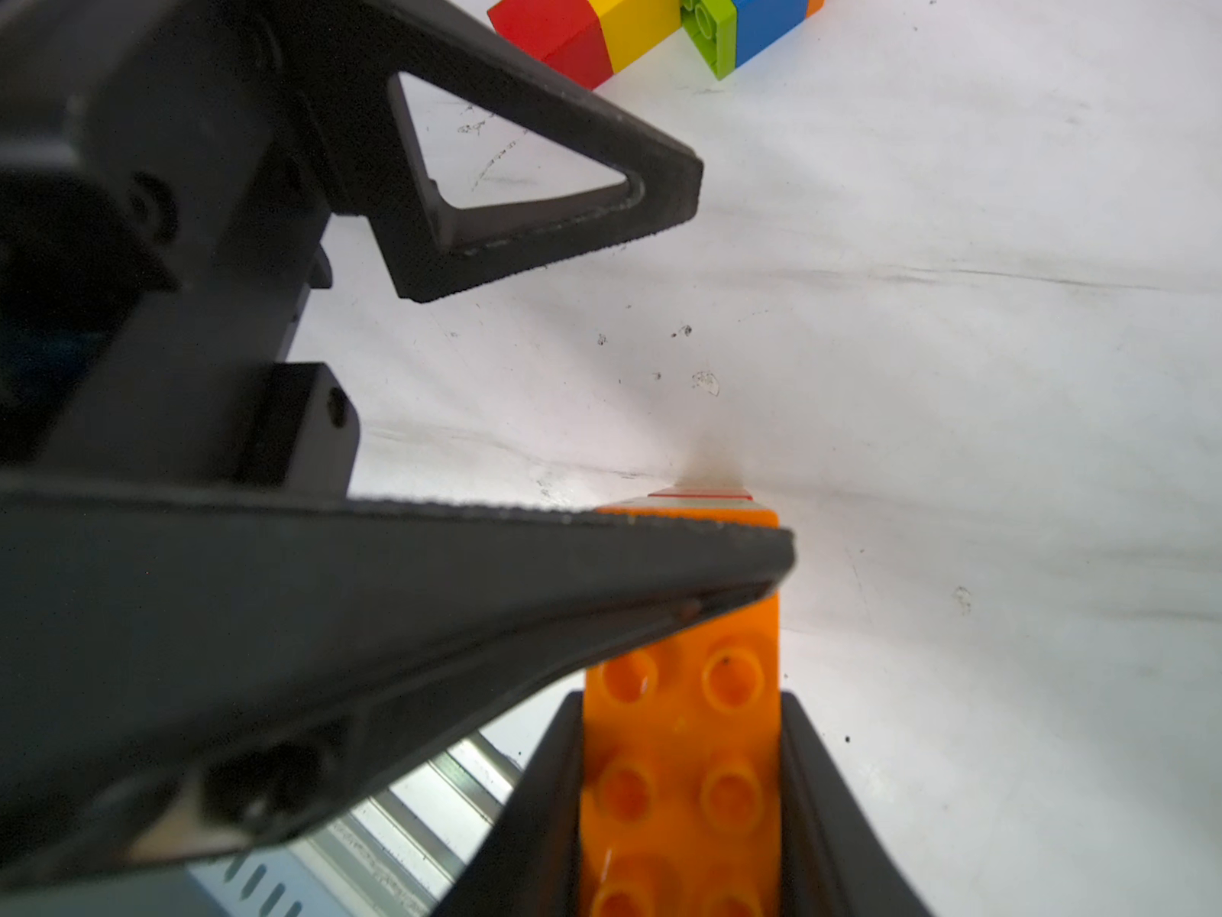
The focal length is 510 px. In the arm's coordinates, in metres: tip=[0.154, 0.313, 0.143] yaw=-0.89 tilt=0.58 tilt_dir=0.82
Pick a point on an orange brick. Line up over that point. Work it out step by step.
Orange brick: at (680, 795)
Where the gripper would land: (682, 732)
Gap right in the picture ≈ 0.002 m
Gap up in the picture ≈ 0.000 m
Picture right, in the arm's axes = (cos(yaw), sin(yaw)) = (cos(-0.89), sin(-0.89)) = (0.629, -0.777)
Picture up, in the arm's axes = (-sin(yaw), cos(yaw)) = (0.777, 0.629)
Move = gap right × picture right + gap up × picture up = 0.002 × (0.629, -0.777) + 0.000 × (0.777, 0.629) = (0.001, -0.002) m
Target = tip + move = (0.154, 0.313) + (0.001, -0.002) = (0.155, 0.311) m
Distance to move = √(0.001² + (-0.002)²) = 0.002 m
Lined up already (within 0.02 m)? 0.002 < 0.02, so yes
